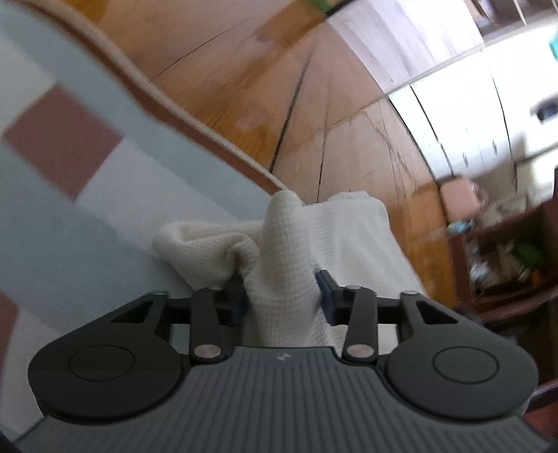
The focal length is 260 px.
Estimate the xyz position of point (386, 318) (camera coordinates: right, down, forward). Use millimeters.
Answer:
(39, 34, 88)

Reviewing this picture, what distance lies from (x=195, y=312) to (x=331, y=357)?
0.159ft

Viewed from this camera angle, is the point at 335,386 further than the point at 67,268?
No

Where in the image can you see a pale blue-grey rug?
(104, 223)

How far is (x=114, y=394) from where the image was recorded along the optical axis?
0.040m

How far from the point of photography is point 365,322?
7.6 centimetres

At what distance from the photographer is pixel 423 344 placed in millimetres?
59

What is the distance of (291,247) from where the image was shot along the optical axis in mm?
119

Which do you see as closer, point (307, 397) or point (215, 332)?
point (307, 397)

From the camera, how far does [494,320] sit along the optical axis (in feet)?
2.166

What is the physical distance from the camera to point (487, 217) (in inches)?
42.13

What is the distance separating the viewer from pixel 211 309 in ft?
0.281

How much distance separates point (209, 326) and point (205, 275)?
0.170 ft

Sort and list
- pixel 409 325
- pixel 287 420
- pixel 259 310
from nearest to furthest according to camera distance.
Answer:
pixel 287 420 < pixel 409 325 < pixel 259 310

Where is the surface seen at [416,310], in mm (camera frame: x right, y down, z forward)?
(46, 29, 77)

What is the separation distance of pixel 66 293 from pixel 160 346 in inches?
2.40

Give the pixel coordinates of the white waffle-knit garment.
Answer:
(286, 251)

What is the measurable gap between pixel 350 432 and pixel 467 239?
4.336ft

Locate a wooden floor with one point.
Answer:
(314, 104)

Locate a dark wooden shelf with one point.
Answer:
[505, 258]

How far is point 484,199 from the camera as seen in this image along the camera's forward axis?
1156mm
